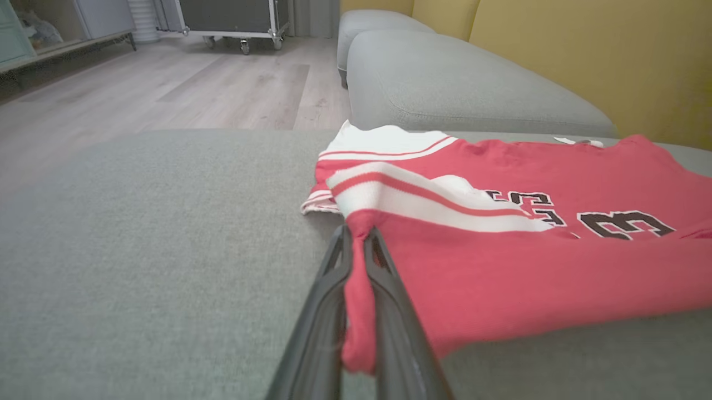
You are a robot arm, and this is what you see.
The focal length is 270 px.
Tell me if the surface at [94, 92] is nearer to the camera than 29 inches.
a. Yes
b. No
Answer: b
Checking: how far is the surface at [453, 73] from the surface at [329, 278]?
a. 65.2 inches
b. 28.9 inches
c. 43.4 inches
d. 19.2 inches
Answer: b
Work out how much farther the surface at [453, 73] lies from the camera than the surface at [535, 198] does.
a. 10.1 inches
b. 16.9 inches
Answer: b
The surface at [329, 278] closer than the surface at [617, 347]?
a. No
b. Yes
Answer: b
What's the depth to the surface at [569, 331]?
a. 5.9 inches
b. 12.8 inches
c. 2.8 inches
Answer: a
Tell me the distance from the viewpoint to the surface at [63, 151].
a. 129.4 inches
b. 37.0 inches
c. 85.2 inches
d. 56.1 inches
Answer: b
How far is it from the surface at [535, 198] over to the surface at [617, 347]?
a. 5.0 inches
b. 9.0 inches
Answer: a
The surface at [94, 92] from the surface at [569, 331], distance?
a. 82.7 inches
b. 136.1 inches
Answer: a
